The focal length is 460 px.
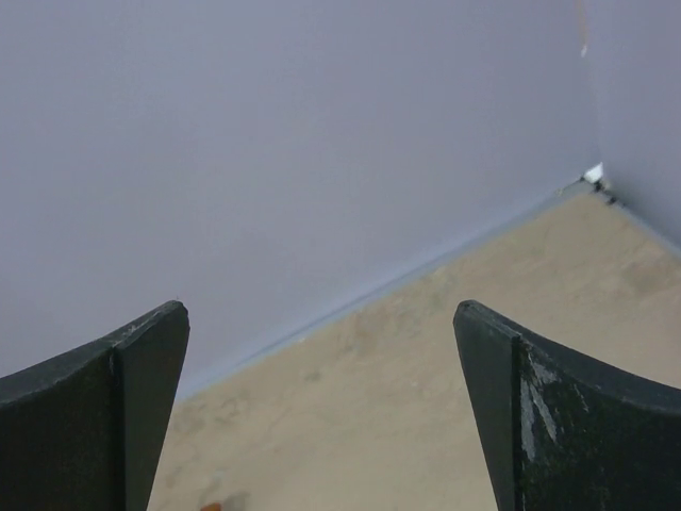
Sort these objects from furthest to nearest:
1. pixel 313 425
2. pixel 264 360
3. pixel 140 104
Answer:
pixel 264 360
pixel 313 425
pixel 140 104

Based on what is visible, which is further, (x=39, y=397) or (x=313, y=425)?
(x=313, y=425)

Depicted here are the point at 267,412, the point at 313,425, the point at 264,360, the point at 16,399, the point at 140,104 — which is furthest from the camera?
the point at 264,360

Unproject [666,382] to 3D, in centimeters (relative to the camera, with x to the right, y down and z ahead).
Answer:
(27.0, 10.6, 38.6)

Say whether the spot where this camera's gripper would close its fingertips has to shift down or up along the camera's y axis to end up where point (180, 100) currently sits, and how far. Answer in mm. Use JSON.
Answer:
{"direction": "up", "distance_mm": 174}

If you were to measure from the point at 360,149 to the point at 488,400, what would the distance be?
43.4 cm

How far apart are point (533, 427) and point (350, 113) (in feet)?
1.470

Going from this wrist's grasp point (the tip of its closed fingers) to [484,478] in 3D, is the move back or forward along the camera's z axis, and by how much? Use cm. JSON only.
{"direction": "forward", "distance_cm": 25.0}

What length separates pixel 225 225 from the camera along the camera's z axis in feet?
1.796

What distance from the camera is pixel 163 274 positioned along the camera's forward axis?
57.0 centimetres

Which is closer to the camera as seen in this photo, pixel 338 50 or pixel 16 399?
pixel 16 399

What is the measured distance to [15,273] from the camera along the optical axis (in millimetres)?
532

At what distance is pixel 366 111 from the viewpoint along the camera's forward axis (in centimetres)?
50.4

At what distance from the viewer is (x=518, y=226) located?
0.586 m

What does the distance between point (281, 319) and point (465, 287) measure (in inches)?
9.96

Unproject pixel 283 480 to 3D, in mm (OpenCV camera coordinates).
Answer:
(-62, 242, 489)

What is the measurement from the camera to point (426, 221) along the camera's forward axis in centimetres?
59.8

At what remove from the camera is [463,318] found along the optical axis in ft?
0.485

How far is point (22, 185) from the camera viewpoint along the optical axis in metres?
0.479

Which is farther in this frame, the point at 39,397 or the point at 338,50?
the point at 338,50

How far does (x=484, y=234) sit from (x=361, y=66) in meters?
0.269

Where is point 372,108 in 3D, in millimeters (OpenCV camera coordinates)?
(34, -159, 503)

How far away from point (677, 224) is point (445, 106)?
0.885ft

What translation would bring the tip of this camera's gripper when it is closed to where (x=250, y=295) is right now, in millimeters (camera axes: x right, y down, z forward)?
(-114, 35, 463)

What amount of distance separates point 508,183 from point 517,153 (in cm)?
3.9

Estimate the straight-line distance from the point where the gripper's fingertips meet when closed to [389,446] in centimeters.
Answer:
36.1

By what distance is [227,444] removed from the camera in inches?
22.02
